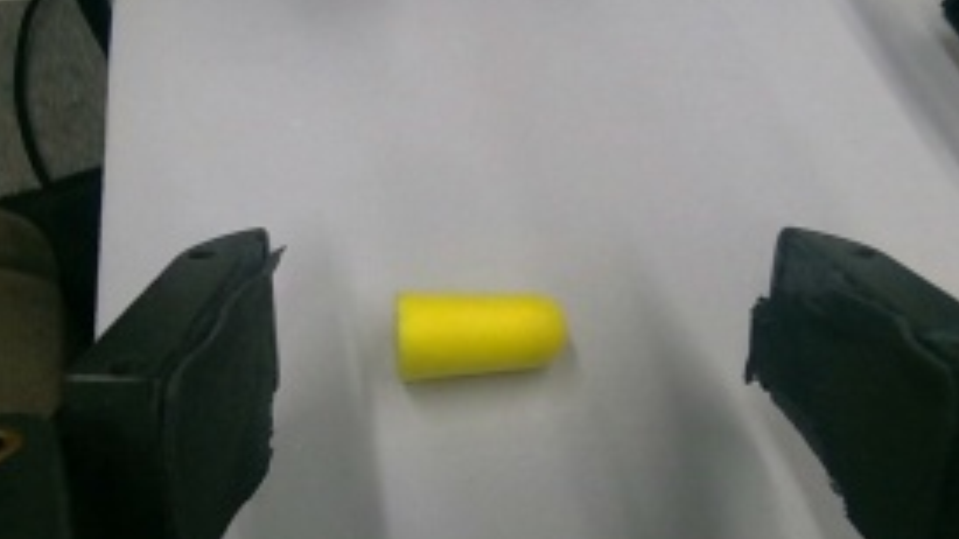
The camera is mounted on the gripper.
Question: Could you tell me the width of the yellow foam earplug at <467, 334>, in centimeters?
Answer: I'd estimate 1.1 cm.

